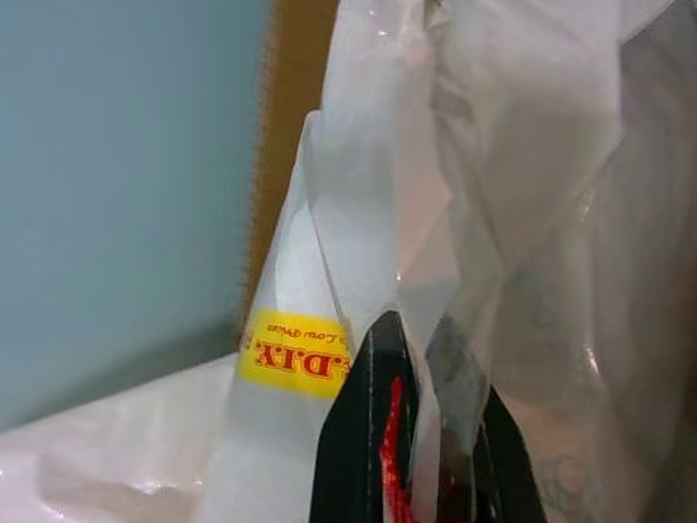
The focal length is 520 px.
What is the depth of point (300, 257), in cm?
12.1
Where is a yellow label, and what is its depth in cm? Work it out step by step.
Position in the image: (293, 354)
Edges: (288, 389), (304, 316)
Size in pixels = √((304 - 288)² + (389 - 316)²) = 75 px
Real size ≈ 1.7 cm
Depth = focal length · real size / size in pixels = 520 · 1.7 / 75 = 11.8 cm
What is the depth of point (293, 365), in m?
0.118
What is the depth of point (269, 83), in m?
0.282
